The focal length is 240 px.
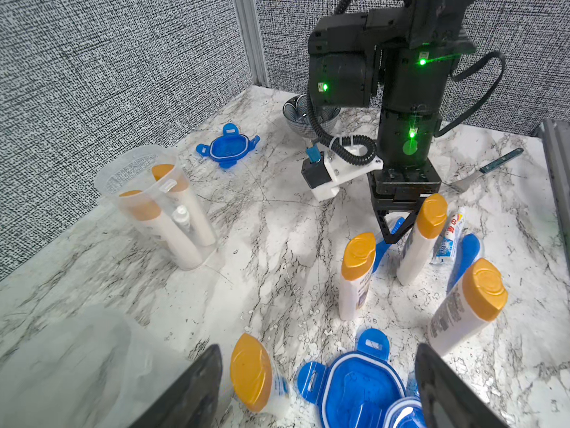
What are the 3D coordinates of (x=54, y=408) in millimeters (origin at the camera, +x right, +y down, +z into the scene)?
(-223, 178, 263)

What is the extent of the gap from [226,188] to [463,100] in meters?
0.56

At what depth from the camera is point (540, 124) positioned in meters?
0.47

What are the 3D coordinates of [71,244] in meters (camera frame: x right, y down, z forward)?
(-0.306, 0.042, 0.392)

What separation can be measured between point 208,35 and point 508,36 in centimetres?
61.8

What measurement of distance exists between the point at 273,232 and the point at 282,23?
1.755 feet

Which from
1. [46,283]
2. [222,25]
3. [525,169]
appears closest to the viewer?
[46,283]

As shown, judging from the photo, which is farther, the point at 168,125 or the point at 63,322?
the point at 168,125

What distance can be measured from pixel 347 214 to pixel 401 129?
0.16 meters

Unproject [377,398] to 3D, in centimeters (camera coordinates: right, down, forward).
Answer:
(9.0, 16.6, 22.2)

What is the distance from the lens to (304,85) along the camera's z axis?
695 mm

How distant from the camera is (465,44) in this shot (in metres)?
0.18

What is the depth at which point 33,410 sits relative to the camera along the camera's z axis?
26.5 centimetres

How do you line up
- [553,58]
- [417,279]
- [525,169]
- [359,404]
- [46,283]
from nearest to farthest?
[359,404], [417,279], [46,283], [525,169], [553,58]

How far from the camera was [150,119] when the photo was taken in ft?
1.70

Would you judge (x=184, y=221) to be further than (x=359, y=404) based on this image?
Yes

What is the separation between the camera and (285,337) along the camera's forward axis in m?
0.27

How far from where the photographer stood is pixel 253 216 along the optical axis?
15.17 inches

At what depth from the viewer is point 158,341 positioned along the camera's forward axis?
28.8cm

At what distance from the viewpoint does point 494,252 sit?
0.30 meters

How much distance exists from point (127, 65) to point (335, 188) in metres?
0.44

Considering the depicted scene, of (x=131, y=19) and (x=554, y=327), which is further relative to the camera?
(x=131, y=19)

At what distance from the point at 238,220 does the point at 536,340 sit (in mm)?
391
